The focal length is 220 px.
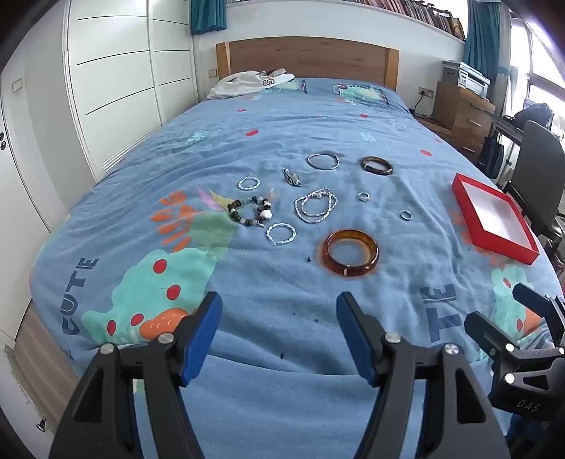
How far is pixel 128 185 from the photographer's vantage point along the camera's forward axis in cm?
44.0

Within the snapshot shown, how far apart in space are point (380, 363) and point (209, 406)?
0.171m

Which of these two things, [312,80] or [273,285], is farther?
[312,80]

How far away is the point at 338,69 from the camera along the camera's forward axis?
134.9 cm

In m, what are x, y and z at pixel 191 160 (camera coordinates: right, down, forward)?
(-0.208, -0.183, 0.462)

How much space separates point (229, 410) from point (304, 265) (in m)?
0.186

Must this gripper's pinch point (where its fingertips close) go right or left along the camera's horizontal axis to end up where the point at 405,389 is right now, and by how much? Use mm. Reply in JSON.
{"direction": "right", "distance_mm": 38}

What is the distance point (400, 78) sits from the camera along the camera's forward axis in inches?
51.56

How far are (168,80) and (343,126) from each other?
4.793ft

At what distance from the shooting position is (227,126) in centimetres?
64.6

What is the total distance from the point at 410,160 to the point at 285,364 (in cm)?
55.2

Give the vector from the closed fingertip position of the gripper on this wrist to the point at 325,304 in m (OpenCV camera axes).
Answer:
(0.049, 0.037, 0.091)

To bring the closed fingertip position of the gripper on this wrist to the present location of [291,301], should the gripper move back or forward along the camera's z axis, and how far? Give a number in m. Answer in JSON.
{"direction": "forward", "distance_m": 0.097}

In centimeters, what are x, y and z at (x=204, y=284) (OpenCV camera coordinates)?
(-9.1, 5.5, 24.6)

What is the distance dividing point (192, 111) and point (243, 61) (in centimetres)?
94.5

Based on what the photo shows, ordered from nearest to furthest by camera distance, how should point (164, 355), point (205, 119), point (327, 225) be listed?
point (164, 355) → point (327, 225) → point (205, 119)

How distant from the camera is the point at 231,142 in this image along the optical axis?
0.508 meters

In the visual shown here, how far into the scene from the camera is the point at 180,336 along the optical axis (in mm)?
73

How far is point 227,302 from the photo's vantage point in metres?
0.226

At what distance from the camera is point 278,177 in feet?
1.308

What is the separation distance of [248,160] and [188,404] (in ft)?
1.421

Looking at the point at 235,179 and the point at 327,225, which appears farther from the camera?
the point at 235,179

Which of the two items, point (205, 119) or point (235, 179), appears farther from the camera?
point (205, 119)

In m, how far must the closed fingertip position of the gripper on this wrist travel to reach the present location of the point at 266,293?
0.109

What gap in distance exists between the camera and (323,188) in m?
0.372

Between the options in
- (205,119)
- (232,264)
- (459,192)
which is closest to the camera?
(232,264)

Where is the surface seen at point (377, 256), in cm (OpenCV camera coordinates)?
(12.7, 2.4, 26.1)
